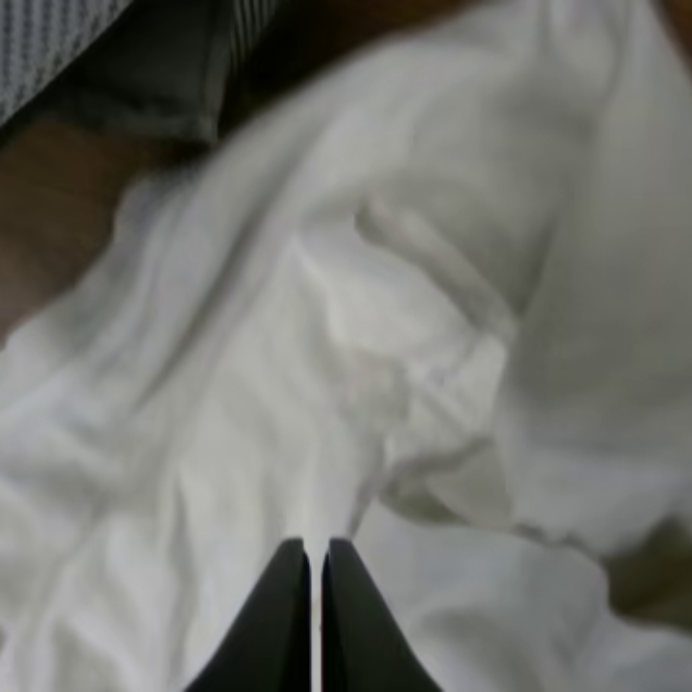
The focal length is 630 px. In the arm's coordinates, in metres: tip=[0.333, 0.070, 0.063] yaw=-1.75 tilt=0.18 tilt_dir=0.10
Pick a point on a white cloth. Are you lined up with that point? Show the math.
White cloth: at (425, 337)
Going straight down, the gripper lands at: (332, 399)
Offset right in the image ≈ 0.023 m
Offset up in the image ≈ 0.018 m
Image right, in the arm's axes = (cos(yaw), sin(yaw)) = (cos(-1.75), sin(-1.75)) = (-0.178, -0.984)
Image up, in the arm's axes = (-sin(yaw), cos(yaw)) = (0.984, -0.178)
Move = offset right × image right + offset up × image up = 0.023 × (-0.178, -0.984) + 0.018 × (0.984, -0.178) = (0.014, -0.026) m
Goal = tip + move = (0.333, 0.070) + (0.014, -0.026) = (0.347, 0.044) m
Length of the move = √(0.014² + (-0.026)²) = 0.030 m
Lined up (within 0.02 m)? 0.030 ≥ 0.02, so no
